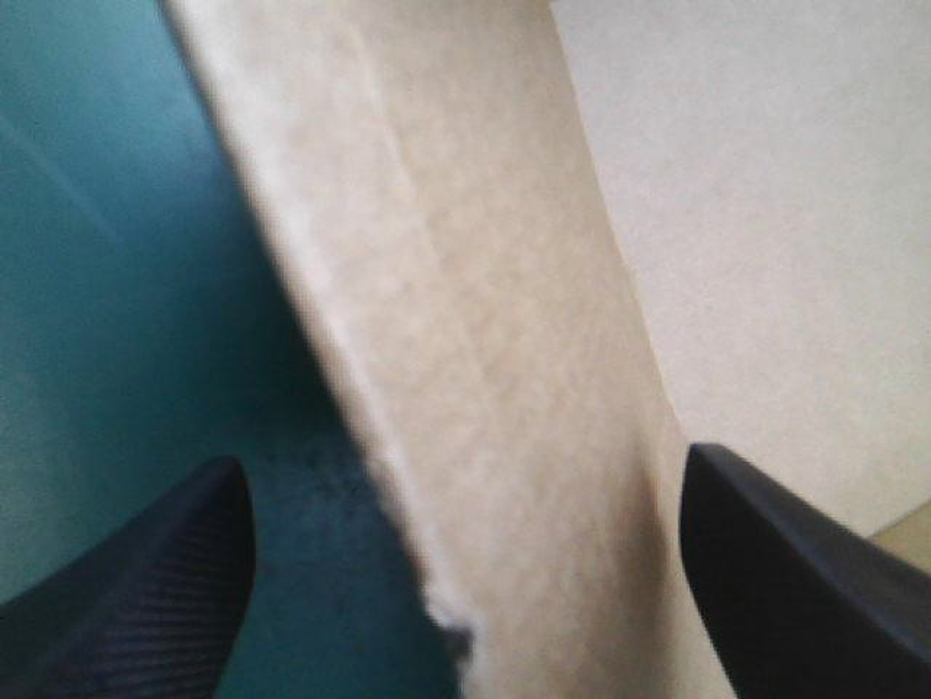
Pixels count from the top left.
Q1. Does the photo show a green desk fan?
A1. No

